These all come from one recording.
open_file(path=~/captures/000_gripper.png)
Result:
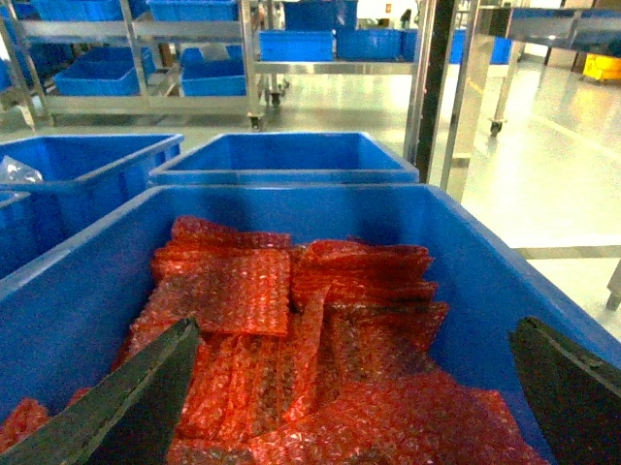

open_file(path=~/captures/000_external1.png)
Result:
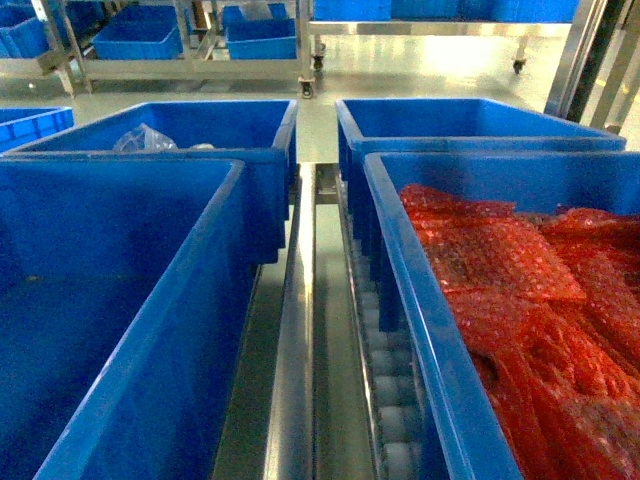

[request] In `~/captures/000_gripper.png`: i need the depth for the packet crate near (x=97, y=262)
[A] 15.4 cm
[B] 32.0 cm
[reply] B
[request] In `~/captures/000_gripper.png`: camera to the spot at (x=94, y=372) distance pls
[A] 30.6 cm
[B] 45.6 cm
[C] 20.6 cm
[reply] A
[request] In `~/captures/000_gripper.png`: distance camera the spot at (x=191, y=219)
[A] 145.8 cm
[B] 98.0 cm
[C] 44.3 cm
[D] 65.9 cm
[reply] C
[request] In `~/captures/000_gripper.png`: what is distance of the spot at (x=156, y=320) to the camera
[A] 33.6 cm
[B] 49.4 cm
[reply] A
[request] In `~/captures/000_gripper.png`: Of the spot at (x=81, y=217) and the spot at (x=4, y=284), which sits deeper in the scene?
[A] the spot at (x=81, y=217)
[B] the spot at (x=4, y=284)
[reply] A
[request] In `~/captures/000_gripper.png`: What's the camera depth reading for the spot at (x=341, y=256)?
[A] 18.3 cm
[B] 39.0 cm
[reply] B
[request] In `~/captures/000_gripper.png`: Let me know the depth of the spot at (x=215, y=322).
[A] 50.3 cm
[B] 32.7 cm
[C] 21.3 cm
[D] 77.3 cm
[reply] B
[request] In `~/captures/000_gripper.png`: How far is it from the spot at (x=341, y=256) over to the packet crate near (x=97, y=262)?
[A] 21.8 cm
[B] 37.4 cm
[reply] A
